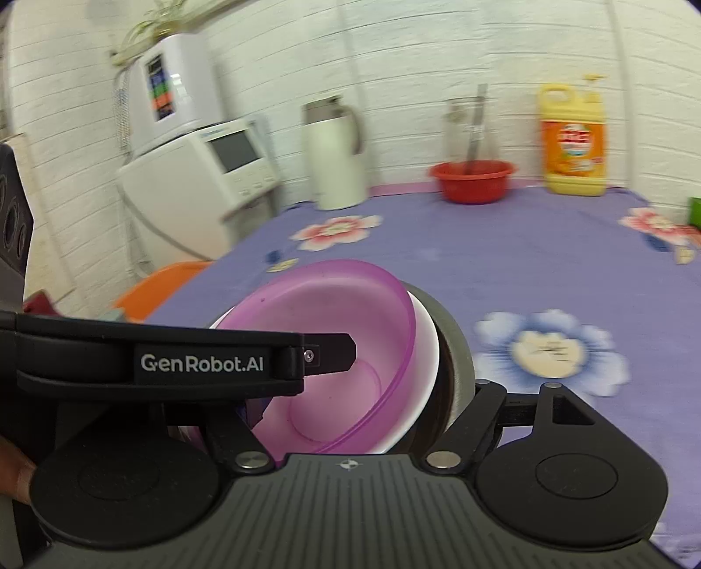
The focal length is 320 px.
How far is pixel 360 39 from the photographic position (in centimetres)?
61.5

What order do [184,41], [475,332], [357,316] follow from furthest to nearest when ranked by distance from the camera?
[184,41] > [475,332] > [357,316]

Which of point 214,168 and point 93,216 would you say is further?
point 93,216

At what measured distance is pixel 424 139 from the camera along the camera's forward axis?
0.71 metres

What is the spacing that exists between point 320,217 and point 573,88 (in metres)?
0.62

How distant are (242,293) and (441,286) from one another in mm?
269

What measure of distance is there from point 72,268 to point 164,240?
0.33m

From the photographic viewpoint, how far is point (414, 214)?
58.9 centimetres

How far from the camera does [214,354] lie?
7.3 centimetres

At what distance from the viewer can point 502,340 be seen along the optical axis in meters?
0.26

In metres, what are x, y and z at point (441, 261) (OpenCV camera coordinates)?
(0.117, -0.031, 0.408)

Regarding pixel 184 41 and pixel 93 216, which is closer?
pixel 184 41

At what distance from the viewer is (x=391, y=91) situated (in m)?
0.67

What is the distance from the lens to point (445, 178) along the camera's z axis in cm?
56.5

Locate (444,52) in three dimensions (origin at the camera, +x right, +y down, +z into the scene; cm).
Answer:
(21.2, -52.4, 57.5)

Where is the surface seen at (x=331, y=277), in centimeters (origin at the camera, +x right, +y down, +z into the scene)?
(-0.8, -0.3, 14.2)

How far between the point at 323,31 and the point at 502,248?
67.6 centimetres

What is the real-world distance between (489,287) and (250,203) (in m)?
0.64

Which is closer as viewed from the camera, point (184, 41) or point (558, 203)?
point (558, 203)

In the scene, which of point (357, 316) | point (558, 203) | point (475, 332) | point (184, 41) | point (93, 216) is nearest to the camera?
point (357, 316)

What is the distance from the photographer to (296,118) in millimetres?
778

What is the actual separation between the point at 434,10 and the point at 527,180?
0.46 metres

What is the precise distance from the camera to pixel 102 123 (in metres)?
0.75
